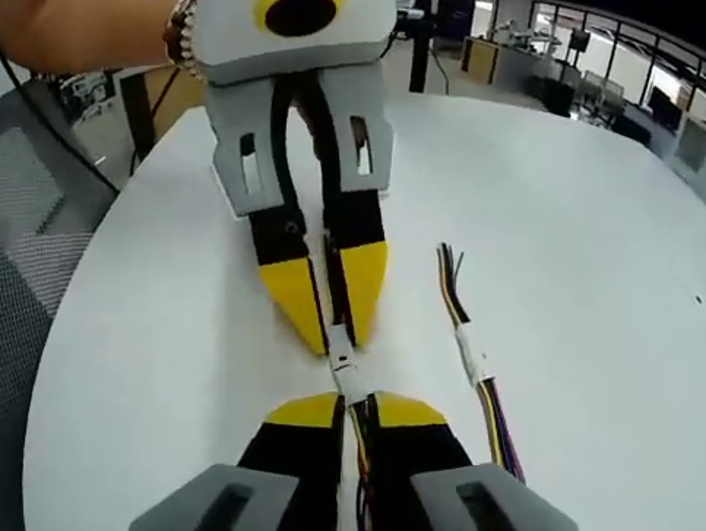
1. What's the distance from my viewpoint to the point at (x=531, y=362), in mm? Number only.
145
2. Work out how far the point at (x=268, y=110) is from the point at (x=323, y=296). Report lengths in mm. Number only.
101
3. Work out how far the point at (x=268, y=110) is from the camera's viewpoint. Report lengths in mm. Number only.
116
4. What's the length of the vector from the point at (x=554, y=89) to the point at (x=426, y=382), in mm? Number only.
4484
5. The point at (x=531, y=362) and the point at (x=116, y=271): distance, in mm? Number only.
276
6. What's the z-distance of the point at (x=554, y=89) from the camera, in mm? Number only.
2928
7. From where this photo was taken, how far away is the point at (x=497, y=266), in mm? Number only.
194
8. Which one is deeper in the image, the point at (x=116, y=271) or the point at (x=426, y=382)?
point at (x=116, y=271)
